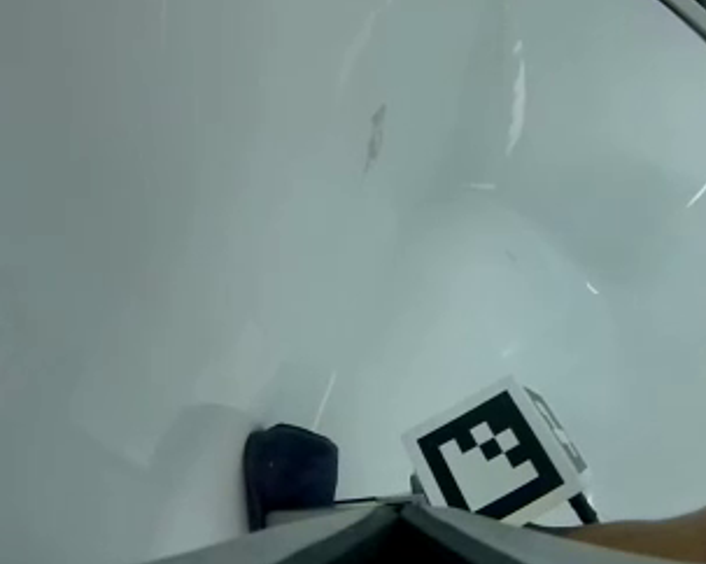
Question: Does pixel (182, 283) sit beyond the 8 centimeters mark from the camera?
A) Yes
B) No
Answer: A

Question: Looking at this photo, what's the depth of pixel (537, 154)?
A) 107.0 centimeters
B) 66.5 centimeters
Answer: B

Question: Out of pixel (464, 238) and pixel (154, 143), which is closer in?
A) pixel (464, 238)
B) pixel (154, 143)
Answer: B

